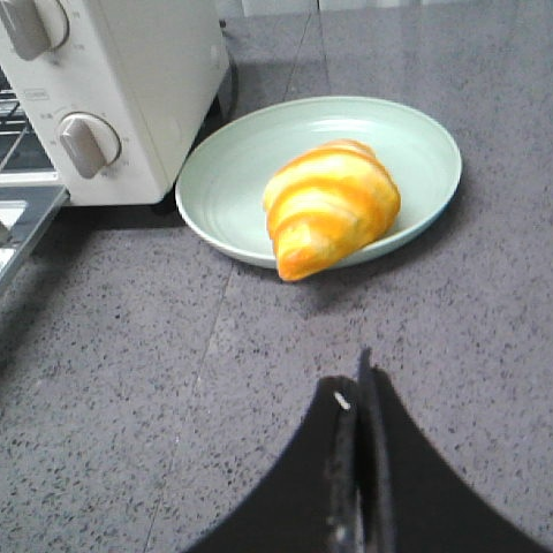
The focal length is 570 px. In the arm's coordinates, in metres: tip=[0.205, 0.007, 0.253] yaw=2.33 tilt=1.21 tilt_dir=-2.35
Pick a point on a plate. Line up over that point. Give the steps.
Plate: pixel (417, 143)
Where the gripper would land: below the picture
Error right in the picture: about 0.038 m
Error up in the picture: about 0.312 m
Picture right, in the arm's axes = (cos(yaw), sin(yaw)) = (cos(2.33), sin(2.33)) = (-0.688, 0.725)
Picture up, in the arm's axes = (-sin(yaw), cos(yaw)) = (-0.725, -0.688)
Move = error right * picture right + error up * picture up = 0.038 * (-0.688, 0.725) + 0.312 * (-0.725, -0.688) = (-0.252, -0.187) m
Goal = tip + move = (0.205, 0.007) + (-0.252, -0.187) = (-0.047, -0.180) m
Distance to move = sqrt((-0.252)^2 + (-0.187)^2) = 0.314 m
Lined up already (within 0.02 m)? 0.314 >= 0.02, so no
